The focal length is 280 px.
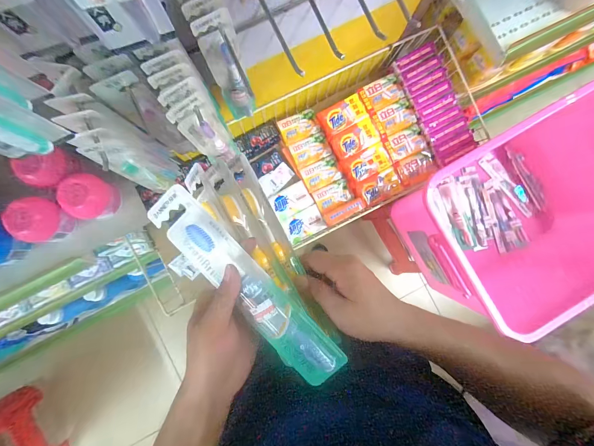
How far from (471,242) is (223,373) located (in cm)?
84.5

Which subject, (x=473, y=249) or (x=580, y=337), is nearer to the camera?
(x=473, y=249)

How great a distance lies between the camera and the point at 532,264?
0.831 m

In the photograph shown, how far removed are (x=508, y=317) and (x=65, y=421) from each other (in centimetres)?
191.0

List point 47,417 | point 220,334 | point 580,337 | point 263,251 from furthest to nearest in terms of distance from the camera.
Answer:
point 47,417, point 580,337, point 263,251, point 220,334

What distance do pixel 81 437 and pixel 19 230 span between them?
59.16 inches

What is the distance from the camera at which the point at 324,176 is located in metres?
0.712

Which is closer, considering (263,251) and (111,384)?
(263,251)

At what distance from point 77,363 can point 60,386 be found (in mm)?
112

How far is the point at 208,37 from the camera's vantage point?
1.070 feet

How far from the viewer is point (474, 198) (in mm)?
852

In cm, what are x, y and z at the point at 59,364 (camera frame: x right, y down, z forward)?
(-109.2, 65.0, 126.8)

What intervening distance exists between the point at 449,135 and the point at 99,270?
0.937 meters

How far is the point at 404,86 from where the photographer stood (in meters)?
0.690

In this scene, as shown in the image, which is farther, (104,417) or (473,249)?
(104,417)

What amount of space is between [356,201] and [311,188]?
0.389 feet

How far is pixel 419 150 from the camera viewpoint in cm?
70.1

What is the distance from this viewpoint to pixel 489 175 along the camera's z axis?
85.0 cm

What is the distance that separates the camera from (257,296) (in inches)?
10.02

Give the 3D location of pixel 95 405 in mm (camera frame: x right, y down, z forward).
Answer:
(-990, 895, 1357)

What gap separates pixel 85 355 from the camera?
132.5 centimetres

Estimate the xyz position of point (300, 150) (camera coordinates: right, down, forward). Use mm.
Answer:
(9, -187, 709)

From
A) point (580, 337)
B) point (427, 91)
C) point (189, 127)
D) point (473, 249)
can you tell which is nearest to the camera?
point (189, 127)
